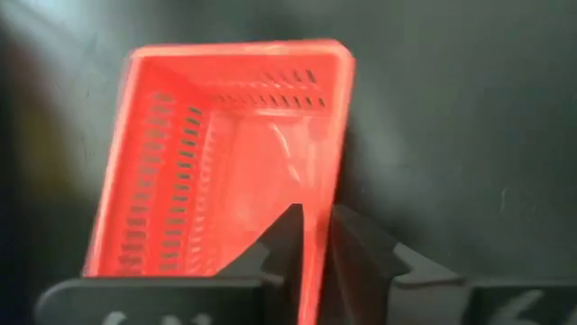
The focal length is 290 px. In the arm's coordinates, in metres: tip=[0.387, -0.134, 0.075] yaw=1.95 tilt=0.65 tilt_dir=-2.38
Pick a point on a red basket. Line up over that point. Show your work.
Red basket: pixel (227, 143)
Spot straight below the gripper: (338, 224)
Offset right in the image ≈ -0.069 m
Offset up in the image ≈ 0.053 m
Image right, in the arm's axes = (cos(yaw), sin(yaw)) = (cos(1.95), sin(1.95)) = (-0.370, 0.929)
Image up, in the arm's axes = (-sin(yaw), cos(yaw)) = (-0.929, -0.370)
Move = offset right × image right + offset up × image up = -0.069 × (-0.370, 0.929) + 0.053 × (-0.929, -0.370) = (-0.024, -0.084) m
New position = tip + move = (0.387, -0.134) + (-0.024, -0.084) = (0.363, -0.218) m
Length of the move = √((-0.024)² + (-0.084)²) = 0.087 m
Lined up to begin with (within 0.02 m)? 0.087 ≥ 0.02, so no
